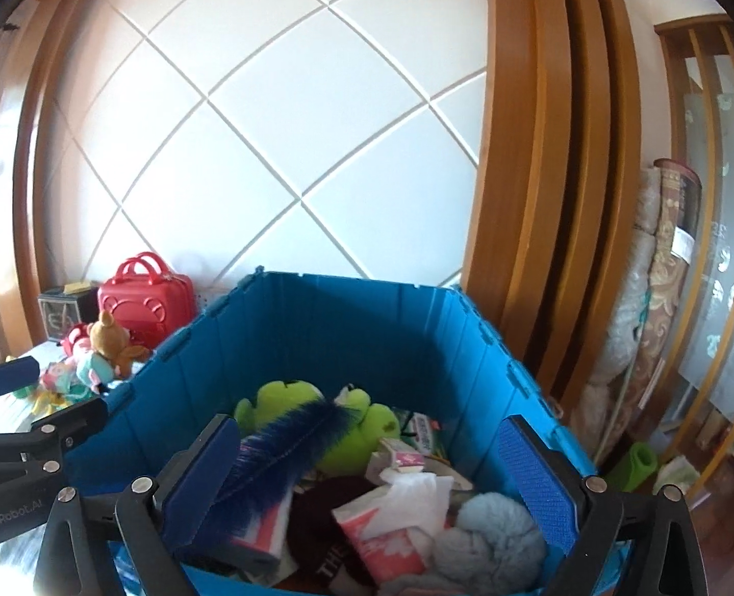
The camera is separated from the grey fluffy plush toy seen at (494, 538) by 183 millimetres.
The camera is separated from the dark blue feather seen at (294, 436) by 276 millimetres.
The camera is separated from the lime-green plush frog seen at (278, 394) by 360 millimetres.
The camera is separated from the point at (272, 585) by 181 millimetres.
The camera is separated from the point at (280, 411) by 350 millimetres.
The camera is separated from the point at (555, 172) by 593 millimetres.
